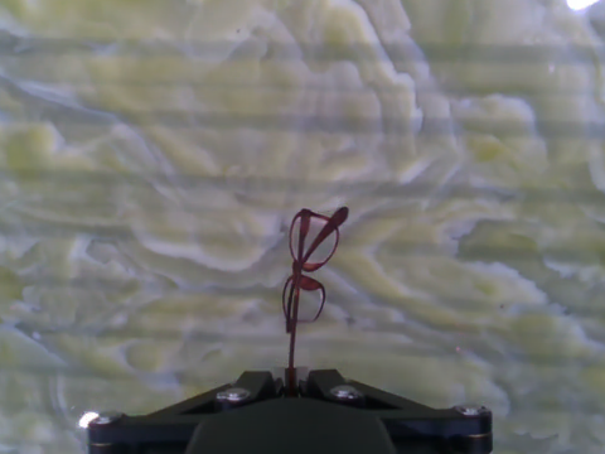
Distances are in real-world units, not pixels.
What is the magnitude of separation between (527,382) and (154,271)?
0.874ft

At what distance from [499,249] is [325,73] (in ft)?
0.495

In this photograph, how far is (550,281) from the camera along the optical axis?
35.8cm

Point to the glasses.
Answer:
(306, 267)

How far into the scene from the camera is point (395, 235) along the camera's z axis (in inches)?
13.95

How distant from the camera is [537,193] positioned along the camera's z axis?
0.332 m

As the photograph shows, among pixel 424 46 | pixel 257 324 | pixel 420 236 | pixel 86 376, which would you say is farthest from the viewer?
pixel 86 376

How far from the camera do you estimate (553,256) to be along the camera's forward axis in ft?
1.147

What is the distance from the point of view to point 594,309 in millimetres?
364

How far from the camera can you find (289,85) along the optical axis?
0.318 m

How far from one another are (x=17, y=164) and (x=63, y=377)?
6.78 inches

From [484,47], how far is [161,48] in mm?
174

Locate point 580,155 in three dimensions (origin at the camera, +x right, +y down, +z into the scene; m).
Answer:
(0.155, -0.040, 0.320)

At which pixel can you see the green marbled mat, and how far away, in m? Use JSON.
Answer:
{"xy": [83, 189], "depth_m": 0.361}

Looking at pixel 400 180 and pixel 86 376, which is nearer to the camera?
pixel 400 180

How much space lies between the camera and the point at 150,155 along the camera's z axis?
1.137 ft

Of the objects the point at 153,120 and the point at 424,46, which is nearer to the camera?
the point at 424,46

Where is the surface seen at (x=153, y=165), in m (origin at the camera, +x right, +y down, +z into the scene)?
(-0.092, -0.038, 0.349)

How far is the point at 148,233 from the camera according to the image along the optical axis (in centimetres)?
37.2
